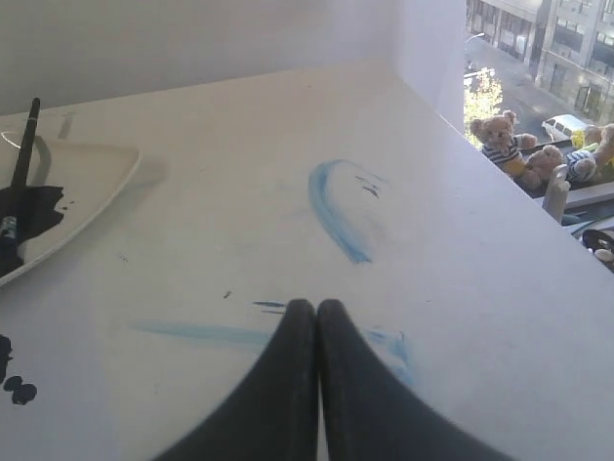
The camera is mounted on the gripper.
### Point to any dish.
(87, 177)

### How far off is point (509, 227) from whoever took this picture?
38.2 centimeters

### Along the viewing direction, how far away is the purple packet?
I can't spot any purple packet.

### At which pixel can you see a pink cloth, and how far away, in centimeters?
I can't see the pink cloth here.

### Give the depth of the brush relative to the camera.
53.5 centimeters

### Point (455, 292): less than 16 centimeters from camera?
no

